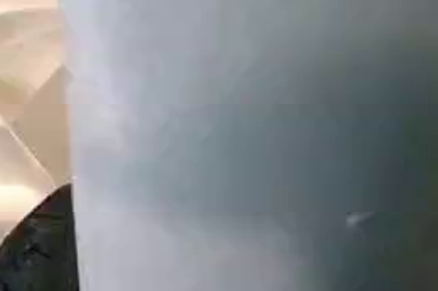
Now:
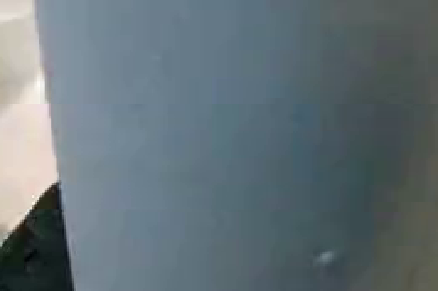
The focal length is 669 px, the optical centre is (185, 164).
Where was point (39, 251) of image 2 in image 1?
on the gripper
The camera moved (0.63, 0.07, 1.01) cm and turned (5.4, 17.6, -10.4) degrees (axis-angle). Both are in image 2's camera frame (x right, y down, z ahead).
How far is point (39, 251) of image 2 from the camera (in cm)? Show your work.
Match in image 1: it moves with the camera, so can't triangulate
Depth ≈ 7.7 cm
